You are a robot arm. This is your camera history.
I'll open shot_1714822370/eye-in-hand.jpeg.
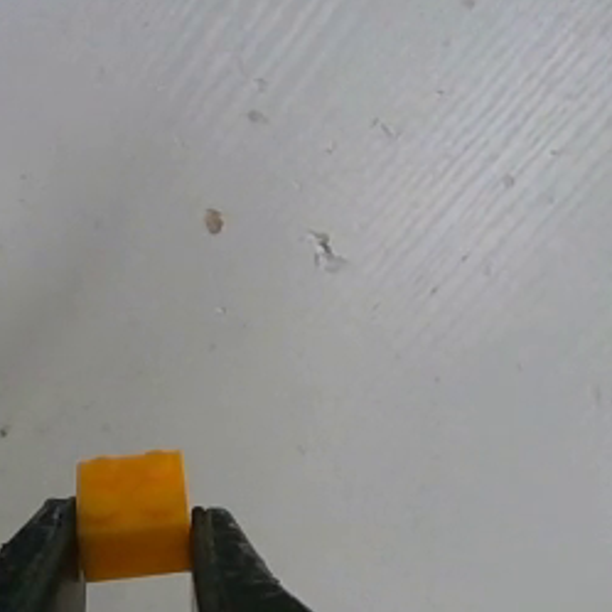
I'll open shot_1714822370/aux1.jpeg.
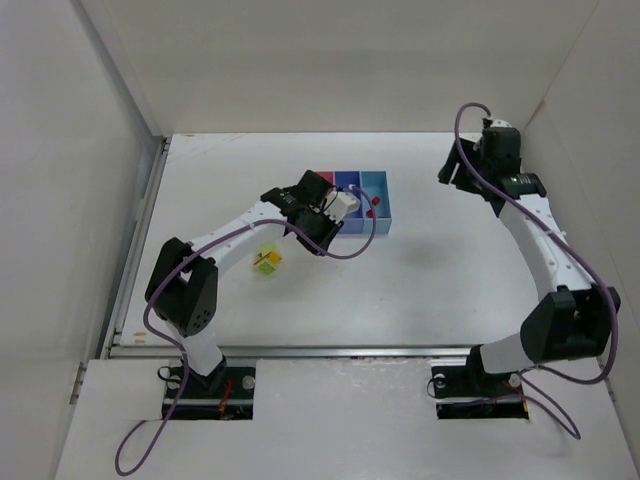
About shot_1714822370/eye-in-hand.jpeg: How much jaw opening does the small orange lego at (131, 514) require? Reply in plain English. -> roughly 16 mm
